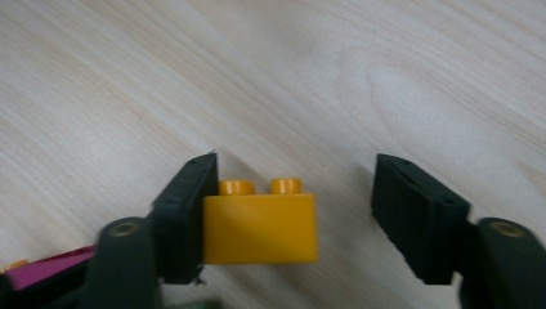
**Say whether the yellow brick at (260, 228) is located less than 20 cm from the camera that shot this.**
yes

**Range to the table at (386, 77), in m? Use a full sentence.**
The camera sees the table at (386, 77) at a depth of 0.115 m.

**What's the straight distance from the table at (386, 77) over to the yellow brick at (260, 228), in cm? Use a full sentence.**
Between the table at (386, 77) and the yellow brick at (260, 228), the distance is 8.3 cm.

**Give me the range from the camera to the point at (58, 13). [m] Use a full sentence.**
From the lens, the point at (58, 13) is about 0.125 m away.

